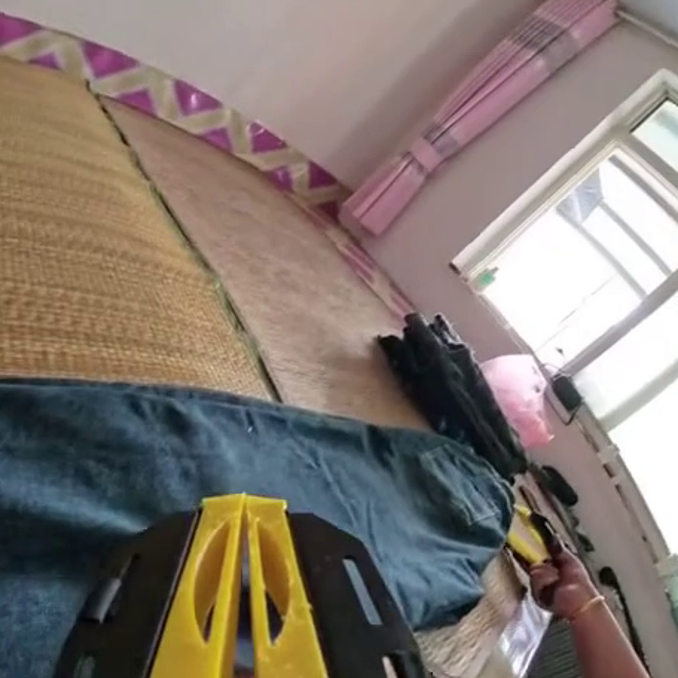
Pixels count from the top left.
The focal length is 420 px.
pixel (x=486, y=290) depth value (centimetres) = 268
sensor-to-pixel (x=335, y=213) distance (centimetres) = 319
distance from pixel (x=262, y=152) to pixel (x=350, y=458) (centimetres) = 246
which nearer pixel (x=501, y=375) or pixel (x=20, y=656) = pixel (x=20, y=656)
farther from viewpoint pixel (x=186, y=448) vs pixel (x=262, y=152) = pixel (x=262, y=152)
distance between pixel (x=501, y=375) and pixel (x=335, y=213) (centimetres) = 192
lens-to-pixel (x=350, y=458) distance (centimetres) = 62
